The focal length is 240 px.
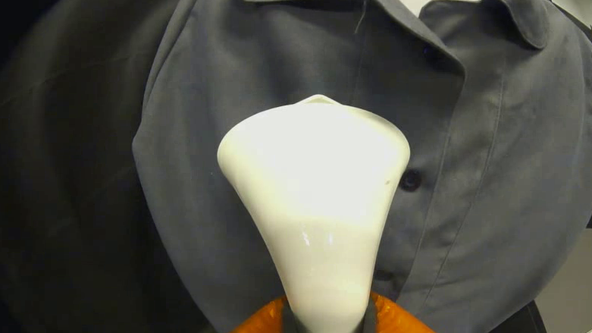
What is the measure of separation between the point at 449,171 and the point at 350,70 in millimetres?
100

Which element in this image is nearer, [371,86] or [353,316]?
[353,316]

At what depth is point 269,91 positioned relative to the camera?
0.157 meters

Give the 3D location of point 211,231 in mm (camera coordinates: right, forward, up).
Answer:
(-72, 189, -60)

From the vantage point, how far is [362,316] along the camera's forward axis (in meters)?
0.098

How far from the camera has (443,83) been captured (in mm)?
129

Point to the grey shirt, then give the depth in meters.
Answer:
[505,162], 0.129 meters

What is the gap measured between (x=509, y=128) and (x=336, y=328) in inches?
7.30

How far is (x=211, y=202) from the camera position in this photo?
18.4 cm

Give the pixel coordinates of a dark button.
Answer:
(410,180)

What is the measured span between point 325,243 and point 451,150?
0.108m

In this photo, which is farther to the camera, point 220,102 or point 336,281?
point 220,102

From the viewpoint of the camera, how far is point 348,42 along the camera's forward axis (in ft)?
0.457

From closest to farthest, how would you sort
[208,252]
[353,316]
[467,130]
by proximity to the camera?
[353,316], [467,130], [208,252]

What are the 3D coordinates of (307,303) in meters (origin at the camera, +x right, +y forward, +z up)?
(0.003, 0.101, -0.075)

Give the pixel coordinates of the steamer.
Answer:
[316,200]

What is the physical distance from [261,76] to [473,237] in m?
0.207

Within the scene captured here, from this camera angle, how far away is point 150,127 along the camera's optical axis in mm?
178

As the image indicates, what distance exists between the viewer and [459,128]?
0.133 meters

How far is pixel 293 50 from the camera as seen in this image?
14.5 cm
